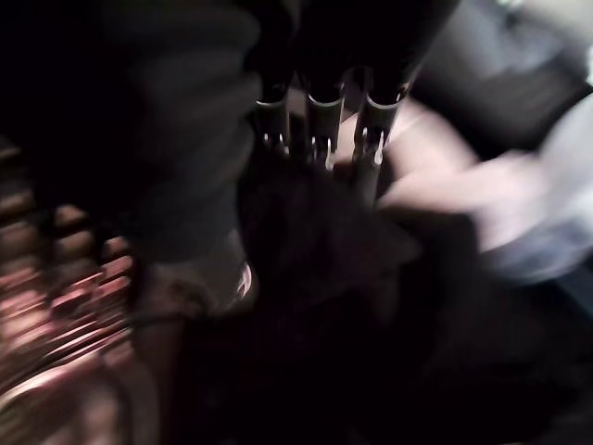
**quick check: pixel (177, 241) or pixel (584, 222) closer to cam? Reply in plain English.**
The closer one is pixel (177, 241).

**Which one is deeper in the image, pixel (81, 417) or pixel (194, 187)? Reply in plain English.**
Pixel (81, 417) is farther.

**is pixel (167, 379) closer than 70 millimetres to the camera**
No

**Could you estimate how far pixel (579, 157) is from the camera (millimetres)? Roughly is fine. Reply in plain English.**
Estimated at 140 millimetres.

